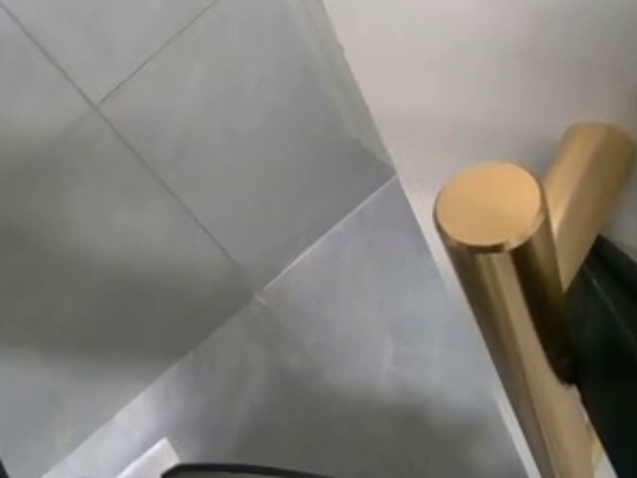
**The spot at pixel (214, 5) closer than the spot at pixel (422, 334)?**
Yes.

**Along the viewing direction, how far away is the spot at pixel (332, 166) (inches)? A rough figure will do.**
I'd say 34 inches.

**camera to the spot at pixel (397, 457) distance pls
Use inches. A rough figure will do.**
31 inches, roughly.

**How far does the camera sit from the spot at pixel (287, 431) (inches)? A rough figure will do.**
Looks like 34 inches.

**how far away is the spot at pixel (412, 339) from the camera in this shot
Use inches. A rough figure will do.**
I'd say 33 inches.

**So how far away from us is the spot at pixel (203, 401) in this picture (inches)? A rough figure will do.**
The depth is 36 inches.

